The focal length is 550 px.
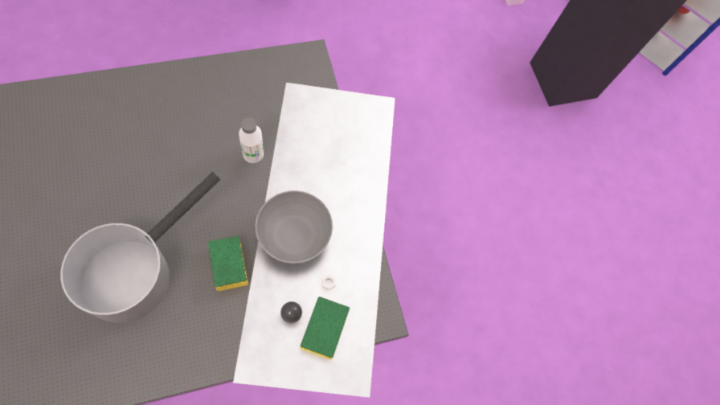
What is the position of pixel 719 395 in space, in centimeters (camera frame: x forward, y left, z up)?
(183.2, -120.2, -64.6)

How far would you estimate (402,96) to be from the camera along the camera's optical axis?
2144mm

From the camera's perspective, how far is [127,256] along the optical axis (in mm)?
1087

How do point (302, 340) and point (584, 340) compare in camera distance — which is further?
point (584, 340)

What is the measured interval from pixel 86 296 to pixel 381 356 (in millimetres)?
975

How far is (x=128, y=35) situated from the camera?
210.9 cm

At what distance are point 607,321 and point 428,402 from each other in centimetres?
69.3

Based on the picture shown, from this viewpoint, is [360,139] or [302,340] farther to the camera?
[360,139]

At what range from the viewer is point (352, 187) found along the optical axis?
1.202 m

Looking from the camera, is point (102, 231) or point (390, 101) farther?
point (390, 101)

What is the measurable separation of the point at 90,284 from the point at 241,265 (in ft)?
0.958

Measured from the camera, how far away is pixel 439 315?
183.0 cm

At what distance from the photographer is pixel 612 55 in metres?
1.940

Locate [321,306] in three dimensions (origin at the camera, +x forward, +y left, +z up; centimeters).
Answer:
(106.5, 7.4, -20.2)

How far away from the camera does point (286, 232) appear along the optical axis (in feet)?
3.747

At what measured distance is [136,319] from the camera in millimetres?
1044

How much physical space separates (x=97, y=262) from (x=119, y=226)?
0.368 ft
